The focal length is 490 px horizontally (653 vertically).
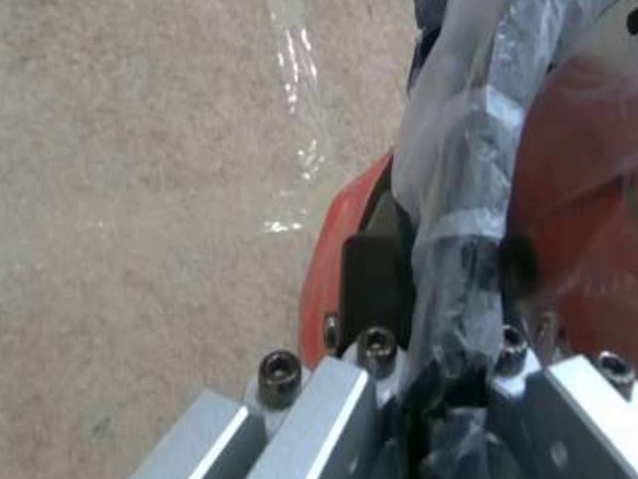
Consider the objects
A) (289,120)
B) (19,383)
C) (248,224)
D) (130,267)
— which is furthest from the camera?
(289,120)

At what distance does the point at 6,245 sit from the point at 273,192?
9.03 inches

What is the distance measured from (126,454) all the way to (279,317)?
15.3cm

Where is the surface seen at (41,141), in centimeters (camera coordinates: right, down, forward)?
(-24.3, -6.5, 45.1)

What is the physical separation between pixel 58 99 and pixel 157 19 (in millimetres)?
121

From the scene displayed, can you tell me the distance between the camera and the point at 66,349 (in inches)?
16.10

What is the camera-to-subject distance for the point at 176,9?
0.540 metres

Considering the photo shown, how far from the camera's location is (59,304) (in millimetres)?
417

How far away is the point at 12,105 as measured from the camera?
45.2 cm

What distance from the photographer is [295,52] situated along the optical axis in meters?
0.577

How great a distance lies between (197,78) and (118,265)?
6.77 inches

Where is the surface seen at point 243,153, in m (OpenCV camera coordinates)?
(-0.076, -0.067, 0.513)

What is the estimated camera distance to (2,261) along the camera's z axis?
41.3 cm

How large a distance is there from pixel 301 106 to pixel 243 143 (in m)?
0.081

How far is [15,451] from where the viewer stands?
378mm

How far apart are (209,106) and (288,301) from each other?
0.573ft

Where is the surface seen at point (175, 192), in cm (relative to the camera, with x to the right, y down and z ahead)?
(-13.4, -3.4, 47.6)

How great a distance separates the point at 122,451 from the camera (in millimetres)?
400

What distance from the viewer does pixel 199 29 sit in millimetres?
541

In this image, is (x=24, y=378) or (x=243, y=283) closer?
(x=24, y=378)

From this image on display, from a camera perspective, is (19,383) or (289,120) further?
(289,120)

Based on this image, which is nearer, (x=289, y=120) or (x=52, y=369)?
(x=52, y=369)

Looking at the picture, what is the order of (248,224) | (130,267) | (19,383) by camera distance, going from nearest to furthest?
1. (19,383)
2. (130,267)
3. (248,224)
